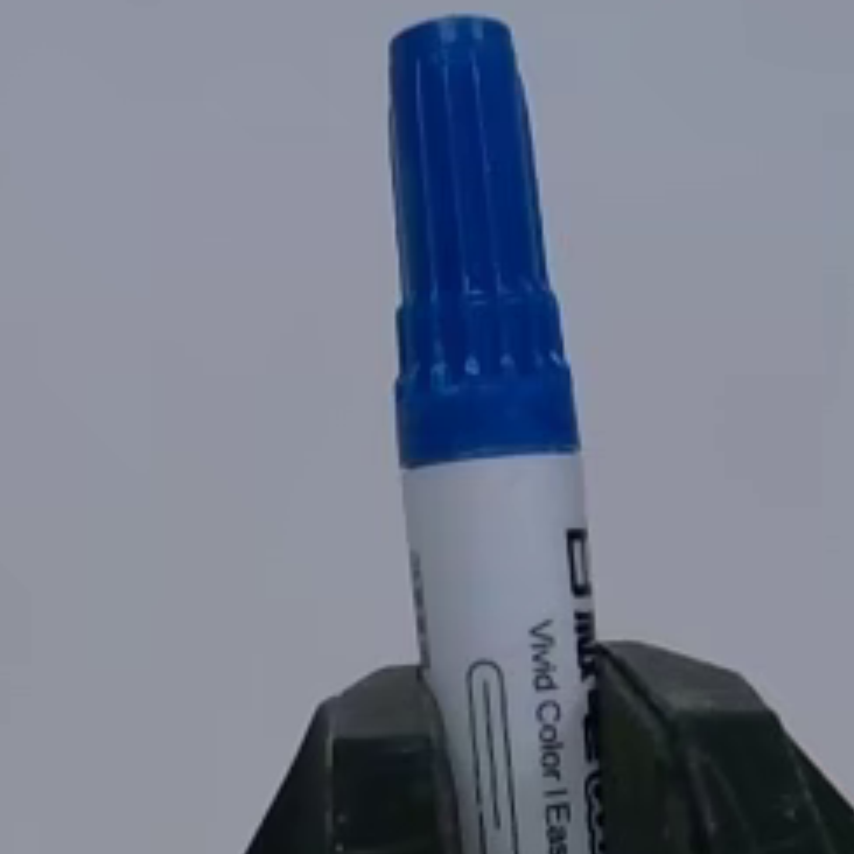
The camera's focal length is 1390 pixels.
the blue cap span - 3 centimetres
